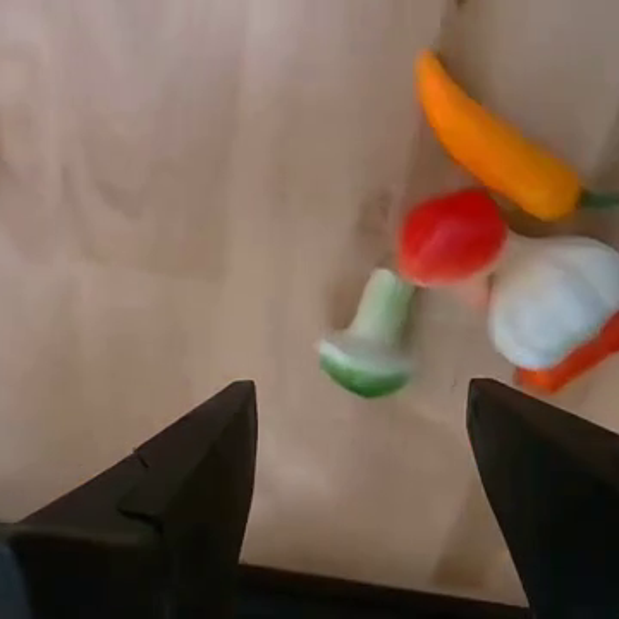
Prompt: If this photo were flipped top to bottom, would the green-stemmed mushroom appear to the left or right of the orange pepper at [494, 153]?
Response: left

Prompt: Which has fewer pixel columns between it and the image's left edge: the green-stemmed mushroom or the orange pepper at [494, 153]?
Response: the green-stemmed mushroom

Prompt: If some code reports x(the garlic bulb) < x(the tomato at [451, 236]) for this photo, which way across the image, left or right, does its x-axis run?
Response: left

Prompt: If I nudge the tomato at [451, 236] away from the garlic bulb, which way does it travel in the photo, left or right?
Response: left

Prompt: If objects in the photo were listed from top to bottom, which of the green-stemmed mushroom or the orange pepper at [494, 153] would come earlier?
Response: the orange pepper

